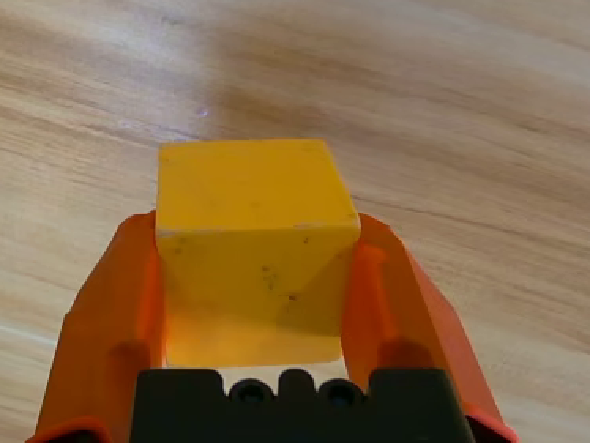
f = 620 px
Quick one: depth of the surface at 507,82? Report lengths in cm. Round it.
roughly 20 cm

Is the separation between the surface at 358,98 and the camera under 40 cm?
yes

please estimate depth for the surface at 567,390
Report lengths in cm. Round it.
roughly 26 cm

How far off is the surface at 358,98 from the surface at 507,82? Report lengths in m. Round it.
roughly 0.05 m

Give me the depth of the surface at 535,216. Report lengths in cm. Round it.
roughly 22 cm

